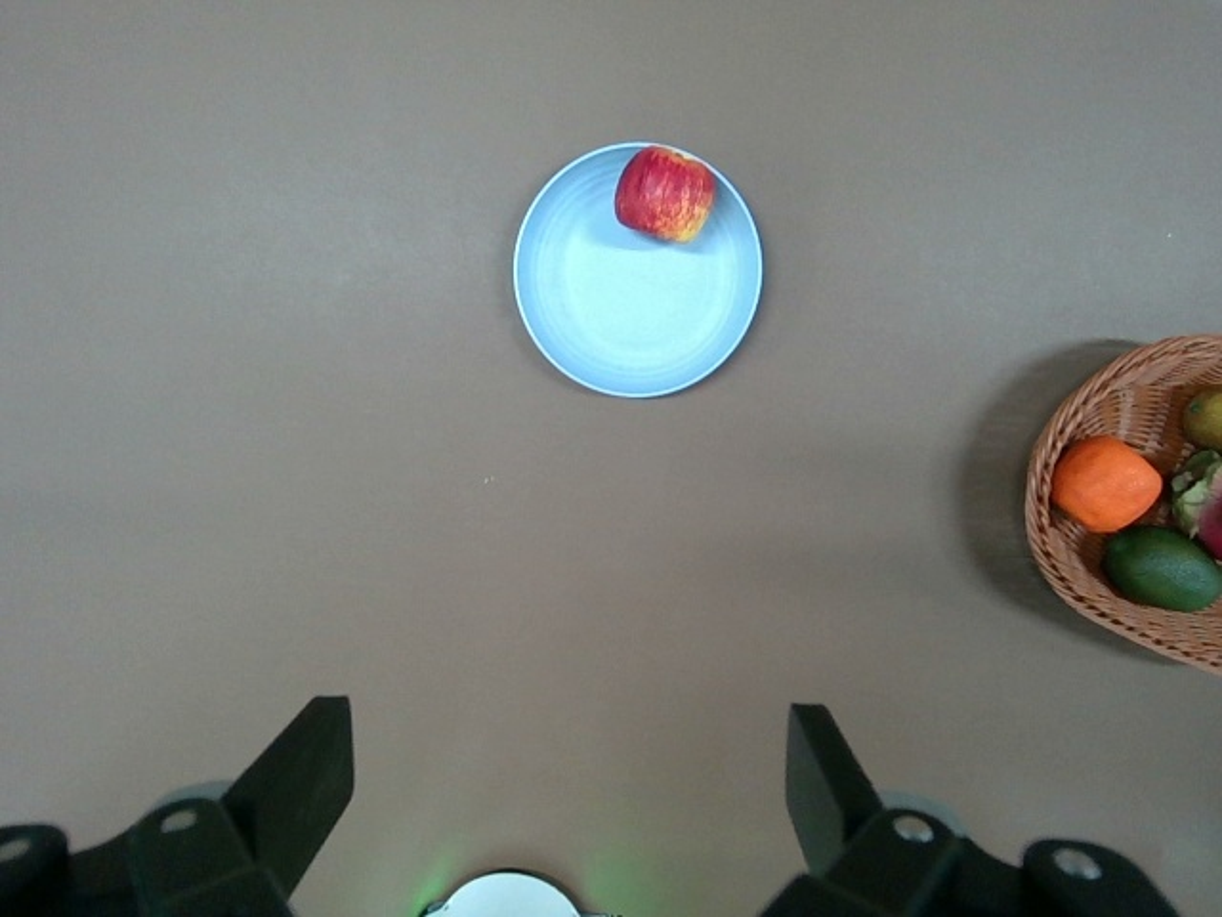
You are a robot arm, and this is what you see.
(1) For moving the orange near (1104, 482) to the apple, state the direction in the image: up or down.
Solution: up
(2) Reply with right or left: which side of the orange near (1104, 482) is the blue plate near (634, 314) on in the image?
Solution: left
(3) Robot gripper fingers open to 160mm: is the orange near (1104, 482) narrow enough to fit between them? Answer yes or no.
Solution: yes
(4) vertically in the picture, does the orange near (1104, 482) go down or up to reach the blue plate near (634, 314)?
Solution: up
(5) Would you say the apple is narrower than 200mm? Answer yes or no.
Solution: yes
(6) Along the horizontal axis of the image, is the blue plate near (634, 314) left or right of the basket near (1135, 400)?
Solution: left
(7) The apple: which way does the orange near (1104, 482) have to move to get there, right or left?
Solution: left
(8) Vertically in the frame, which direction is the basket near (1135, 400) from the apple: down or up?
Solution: down
